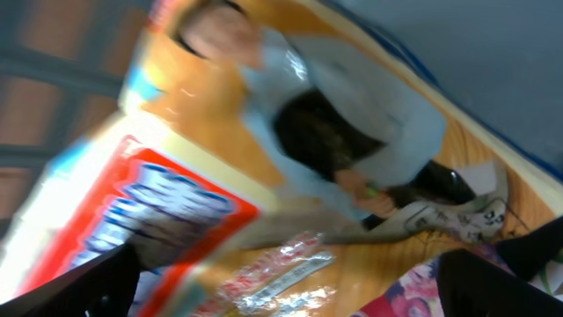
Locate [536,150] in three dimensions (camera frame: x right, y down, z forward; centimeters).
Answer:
(11.5, -0.4, 12.8)

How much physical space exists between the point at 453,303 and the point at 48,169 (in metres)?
0.15

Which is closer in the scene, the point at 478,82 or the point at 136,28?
the point at 136,28

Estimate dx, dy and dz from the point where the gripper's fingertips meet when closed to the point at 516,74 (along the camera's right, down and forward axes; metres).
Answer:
(0.111, -0.074, 0.038)

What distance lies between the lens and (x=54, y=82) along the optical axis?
0.10 m

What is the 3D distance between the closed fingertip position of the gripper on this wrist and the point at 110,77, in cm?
9.3

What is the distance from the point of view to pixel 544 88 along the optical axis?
0.13 metres

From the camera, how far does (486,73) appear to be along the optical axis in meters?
0.14

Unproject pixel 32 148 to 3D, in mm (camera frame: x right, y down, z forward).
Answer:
(-93, -4, 105)

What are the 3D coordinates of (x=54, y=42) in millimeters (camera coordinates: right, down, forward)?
(-74, -38, 91)

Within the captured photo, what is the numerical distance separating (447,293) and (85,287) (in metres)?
0.10

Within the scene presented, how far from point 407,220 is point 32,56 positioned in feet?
0.43

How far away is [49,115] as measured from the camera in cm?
10.2

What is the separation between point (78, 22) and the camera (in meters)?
0.09

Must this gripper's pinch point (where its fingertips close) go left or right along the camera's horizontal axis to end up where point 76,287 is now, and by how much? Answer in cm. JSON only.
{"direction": "left", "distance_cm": 4.9}

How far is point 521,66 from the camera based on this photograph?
13.2cm

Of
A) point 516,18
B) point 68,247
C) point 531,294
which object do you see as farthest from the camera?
point 516,18

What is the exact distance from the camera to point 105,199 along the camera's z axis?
3.28 inches

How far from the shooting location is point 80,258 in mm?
89

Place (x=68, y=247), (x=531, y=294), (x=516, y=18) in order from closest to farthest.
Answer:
(x=531, y=294), (x=68, y=247), (x=516, y=18)

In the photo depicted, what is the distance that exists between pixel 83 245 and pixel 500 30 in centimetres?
19.4

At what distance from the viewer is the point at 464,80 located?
0.457 feet

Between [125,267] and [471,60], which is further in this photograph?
[471,60]

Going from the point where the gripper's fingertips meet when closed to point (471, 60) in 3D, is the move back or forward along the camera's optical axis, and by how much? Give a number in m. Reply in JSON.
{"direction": "forward", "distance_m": 0.043}

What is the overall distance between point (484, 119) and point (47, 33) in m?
0.18

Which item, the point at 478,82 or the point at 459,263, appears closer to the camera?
the point at 459,263

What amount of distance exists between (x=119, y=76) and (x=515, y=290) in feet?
0.46
